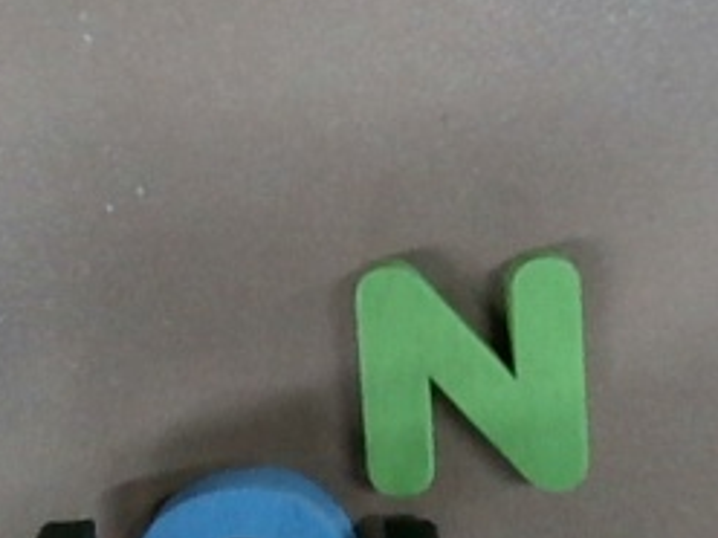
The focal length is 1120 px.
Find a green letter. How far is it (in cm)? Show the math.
Pixel: (415, 342)
Edge pixels: (359, 380), (584, 371)
Span in pixels = √((584 - 359)² + (380 - 371)²) = 225 px
Actual span ≈ 3.0 cm
Distance = focal length · actual span / span in pixels = 1120 · 3.0 / 225 = 14.9 cm
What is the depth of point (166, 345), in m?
0.160
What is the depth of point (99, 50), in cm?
15.7
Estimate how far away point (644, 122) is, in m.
0.150
